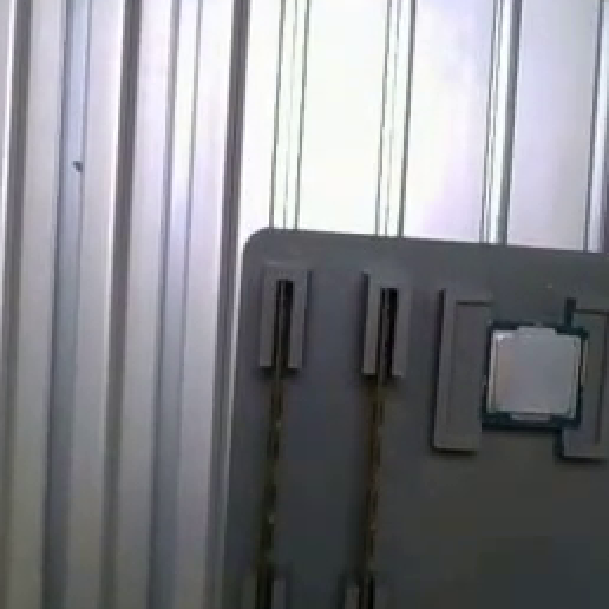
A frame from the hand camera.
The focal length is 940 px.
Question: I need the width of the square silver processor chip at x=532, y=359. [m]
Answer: 0.033m

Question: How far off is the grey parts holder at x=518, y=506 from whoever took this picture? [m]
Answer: 0.345m

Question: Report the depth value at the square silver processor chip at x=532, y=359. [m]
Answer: 0.331m

